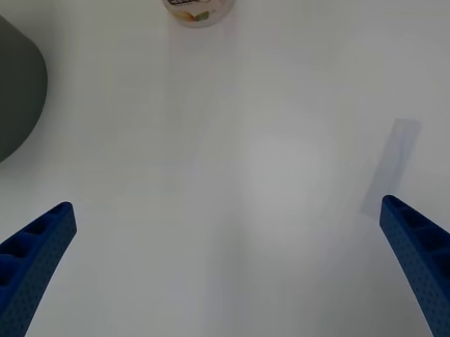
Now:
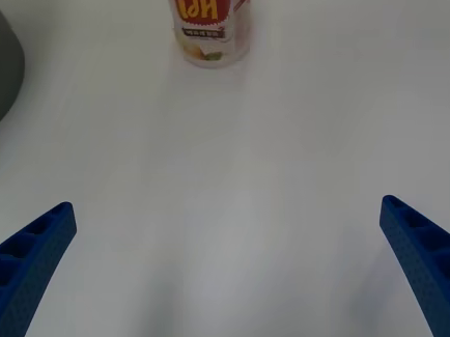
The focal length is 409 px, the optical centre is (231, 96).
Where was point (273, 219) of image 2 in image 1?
[285, 147]
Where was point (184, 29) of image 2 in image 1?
[168, 0]
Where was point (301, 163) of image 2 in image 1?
[300, 94]
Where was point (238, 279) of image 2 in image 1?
[266, 202]
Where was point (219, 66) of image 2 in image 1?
[211, 24]
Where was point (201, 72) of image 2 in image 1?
[196, 32]
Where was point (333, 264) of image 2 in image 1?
[343, 174]
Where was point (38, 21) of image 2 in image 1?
[45, 21]
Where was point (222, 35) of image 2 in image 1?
out of view
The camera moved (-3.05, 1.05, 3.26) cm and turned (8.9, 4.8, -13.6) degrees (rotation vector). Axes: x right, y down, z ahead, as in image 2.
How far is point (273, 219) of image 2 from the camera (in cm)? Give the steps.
Same point in image 1: (285, 147)
Lens distortion: small
Without the rotation = (285, 147) rotated by (-8.9, -4.8, 13.6) degrees = (230, 220)
Disparity in x = 230 - 273 = -43 px
Pixels from centre = 230 - 231 = -1 px
Depth = (focal length · move right - pixels from centre · move ahead) / disparity = (409 · (-3.05) - (-1) · 3.26) / (-43) = (-1247.45 - (-3.26)) / (-43) = -1244.19 / (-43) = 28.9 cm
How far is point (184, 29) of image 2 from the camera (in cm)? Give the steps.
Same point in image 1: (168, 0)
Lens distortion: small
Without the rotation = (168, 0) rotated by (-8.9, -4.8, 13.6) degrees = (152, 48)
Disparity in x = 152 - 184 = -32 px
Pixels from centre = 152 - 231 = -79 px
Depth = (focal length · move right - pixels from centre · move ahead) / disparity = (409 · (-3.05) - (-79) · 3.26) / (-32) = (-1247.45 - (-257.54)) / (-32) = -989.91 / (-32) = 30.9 cm
